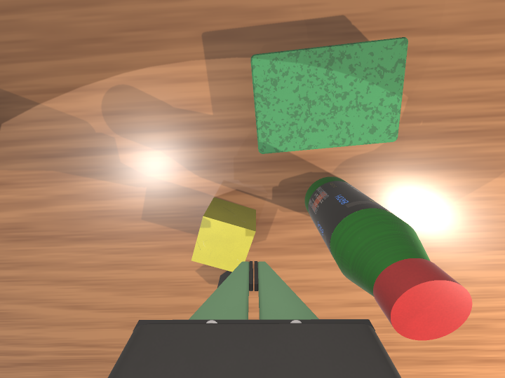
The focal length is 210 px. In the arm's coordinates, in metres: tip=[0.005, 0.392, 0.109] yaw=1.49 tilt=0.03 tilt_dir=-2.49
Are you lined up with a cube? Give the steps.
Cube: pixel (225, 235)
Spot straight below the gripper: (254, 217)
Offset right in the picture ≈ -0.021 m
Offset up in the picture ≈ 0.004 m
Picture right, in the arm's axes = (cos(yaw), sin(yaw)) = (cos(1.49), sin(1.49)) = (0.081, 0.997)
Picture up, in the arm's axes = (-sin(yaw), cos(yaw)) = (-0.997, 0.081)
Move = offset right × picture right + offset up × picture up = -0.021 × (0.081, 0.997) + 0.004 × (-0.997, 0.081) = (-0.006, -0.021) m
New position = tip + move = (0.005, 0.392) + (-0.006, -0.021) = (-0.001, 0.371) m
Distance to move = √((-0.006)² + (-0.021)²) = 0.022 m
Lined up (within 0.02 m)? 0.022 ≥ 0.02, so no
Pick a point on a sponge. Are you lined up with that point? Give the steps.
Sponge: pixel (329, 95)
Spot straight below the gripper: (254, 217)
Offset right in the picture ≈ 0.052 m
Offset up in the picture ≈ 0.106 m
Picture right, in the arm's axes = (cos(yaw), sin(yaw)) = (cos(1.49), sin(1.49)) = (0.081, 0.997)
Picture up, in the arm's axes = (-sin(yaw), cos(yaw)) = (-0.997, 0.081)
Move = offset right × picture right + offset up × picture up = 0.052 × (0.081, 0.997) + 0.106 × (-0.997, 0.081) = (-0.101, 0.060) m
New position = tip + move = (0.005, 0.392) + (-0.101, 0.060) = (-0.096, 0.452) m
Distance to move = √((-0.101)² + 0.060²) = 0.117 m
Lined up (within 0.02 m)? 0.117 ≥ 0.02, so no
